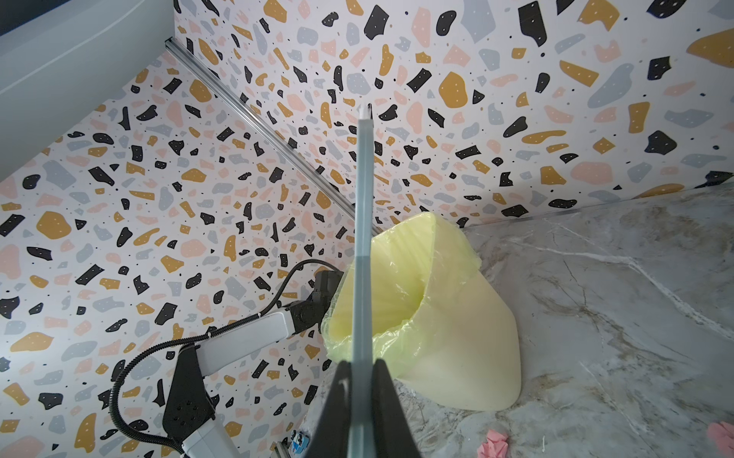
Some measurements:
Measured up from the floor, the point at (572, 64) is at 254 mm.
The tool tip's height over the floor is 402 mm.
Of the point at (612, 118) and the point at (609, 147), the point at (609, 147) is lower.
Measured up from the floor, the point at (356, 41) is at 515 mm.
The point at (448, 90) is 332 mm above the floor.
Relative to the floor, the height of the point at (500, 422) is 0 mm.
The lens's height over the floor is 463 mm.
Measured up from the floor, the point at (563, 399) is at 0 mm.
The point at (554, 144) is 138 mm above the floor.
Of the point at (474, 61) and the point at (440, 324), the point at (474, 61) is higher.
